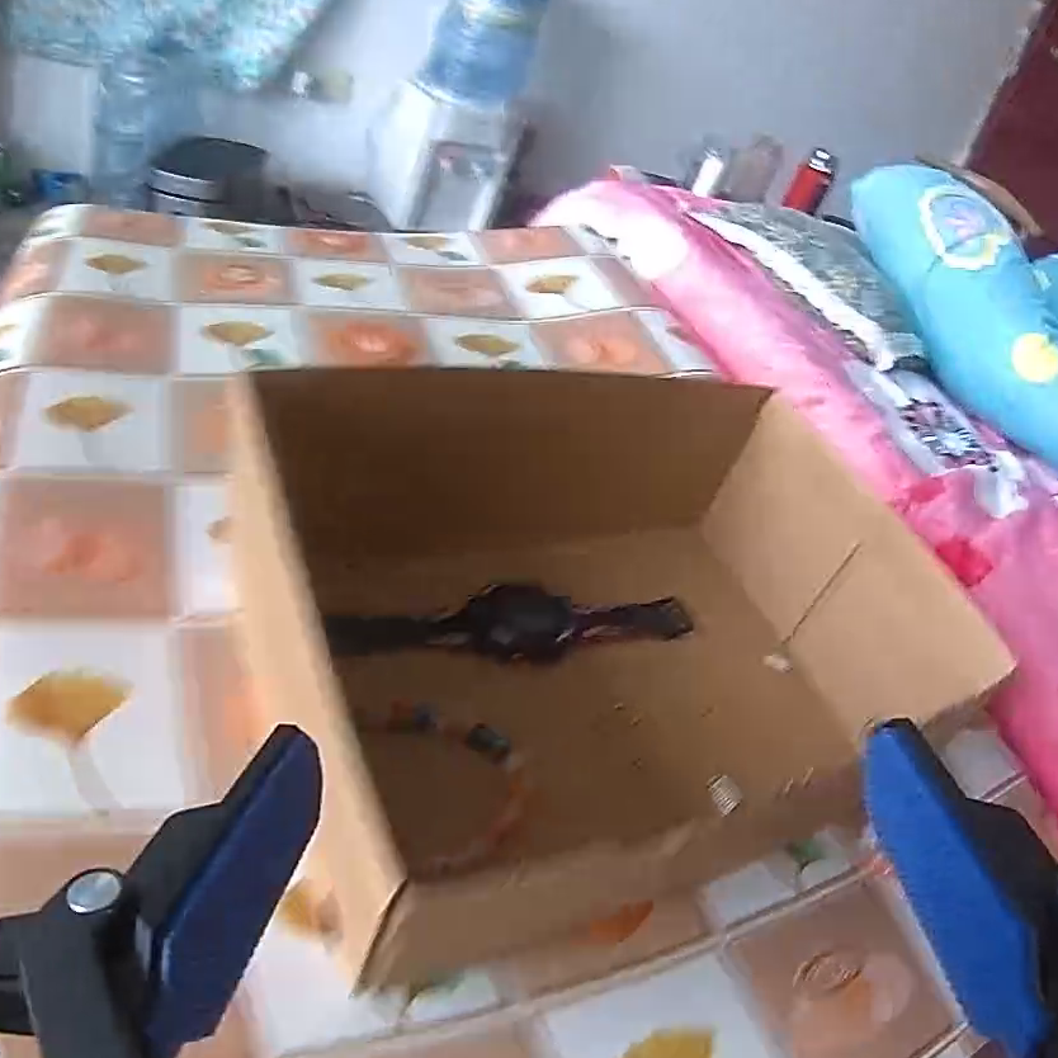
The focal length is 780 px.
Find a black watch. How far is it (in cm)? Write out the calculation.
Position in the image: (522, 620)
Opposite edges: (507, 663), (511, 582)
Size in pixels = sqrt((511 - 507)^2 + (663 - 582)^2) = 81 px
Physical size ≈ 3.9 cm
Distance = focal length * physical size / size in pixels = 780 * 3.9 / 81 = 37.6 cm
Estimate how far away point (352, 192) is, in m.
1.92
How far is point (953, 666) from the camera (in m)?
0.34
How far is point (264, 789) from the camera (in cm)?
9.3
